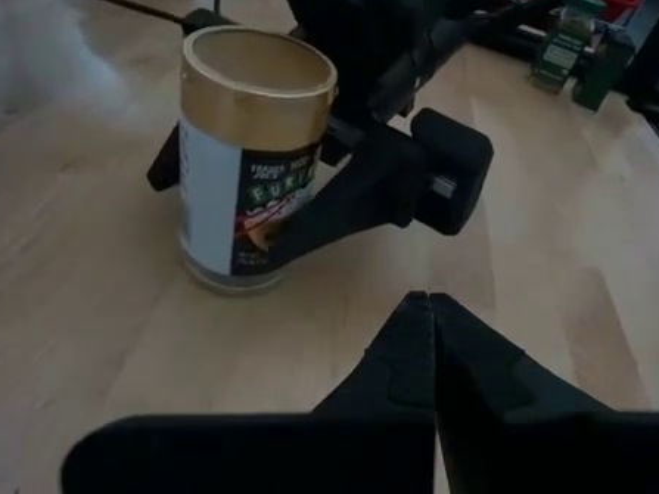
will need to grip the tan lid, how wide is it Somewhere near 0.056 metres.
distance camera the tan lid Somewhere near 0.172 metres.
